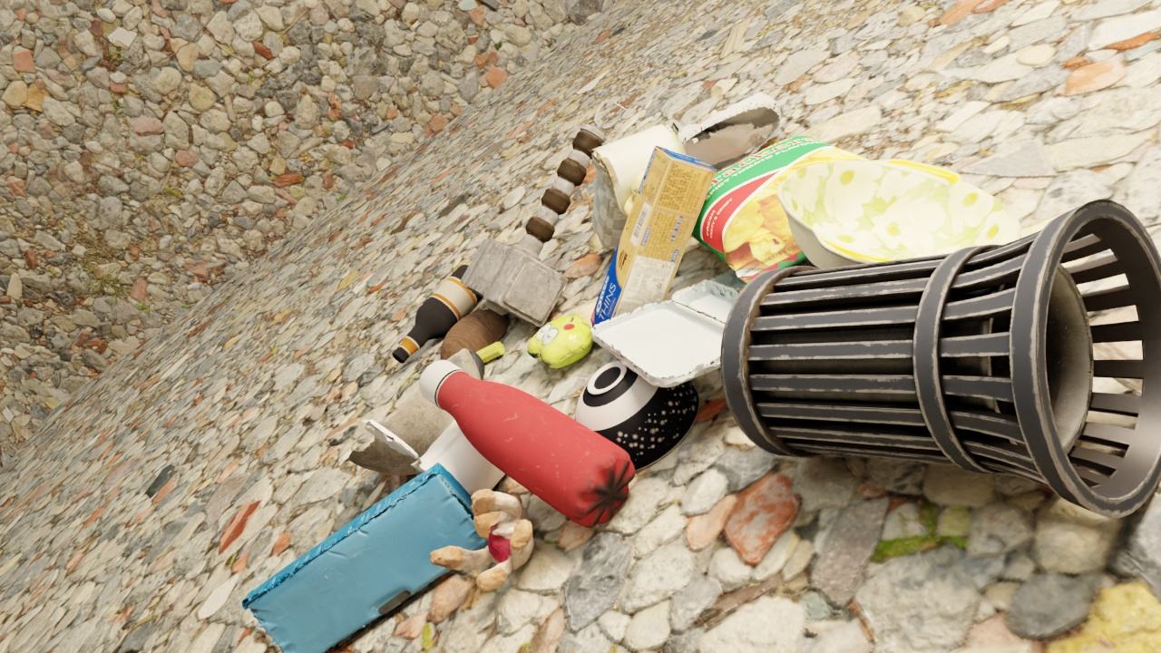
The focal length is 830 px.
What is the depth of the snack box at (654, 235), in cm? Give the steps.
Edges: (663, 148), (595, 324)
Physical span across the line of sight ≈ 19.9 cm
Apparent span = √((663 - 595)² + (324 - 148)²) = 189 px
Depth = focal length × physical span / apparent span = 830 × 19.9 / 189 = 87.4 cm
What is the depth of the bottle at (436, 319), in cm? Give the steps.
Edges: (393, 356), (466, 286)
Physical span across the line of sight ≈ 15.5 cm
Apparent span = √((466 - 393)² + (356 - 286)²) = 101 px
Depth = focal length × physical span / apparent span = 830 × 15.5 / 101 = 127.4 cm
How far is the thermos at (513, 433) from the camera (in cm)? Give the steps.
Edges: (425, 369), (625, 502)
Physical span across the line of sight ≈ 21.8 cm
Apparent span = √((625 - 425)² + (502 - 369)²) = 240 px
Depth = focal length × physical span / apparent span = 830 × 21.8 / 240 = 75.4 cm
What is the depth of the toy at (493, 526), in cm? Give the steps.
Edges: (515, 495), (462, 572)
Physical span across the line of sight ≈ 8.2 cm
Apparent span = √((515 - 462)² + (572 - 495)²) = 93 px
Depth = focal length × physical span / apparent span = 830 × 8.2 / 93 = 73.2 cm
